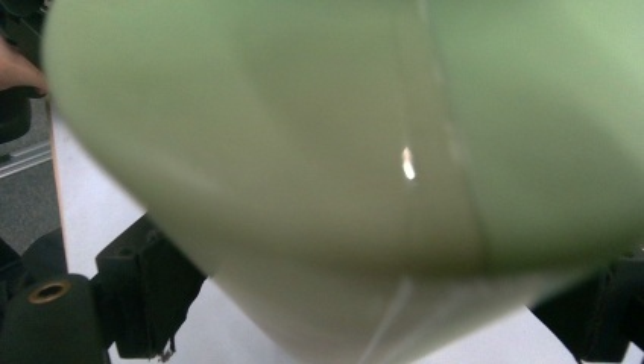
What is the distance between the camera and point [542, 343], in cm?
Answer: 17.7 cm
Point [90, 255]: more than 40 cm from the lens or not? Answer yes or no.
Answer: no
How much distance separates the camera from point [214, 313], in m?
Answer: 0.192 m
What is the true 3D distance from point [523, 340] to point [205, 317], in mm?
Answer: 178 mm
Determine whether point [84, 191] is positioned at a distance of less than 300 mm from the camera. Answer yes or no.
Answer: yes
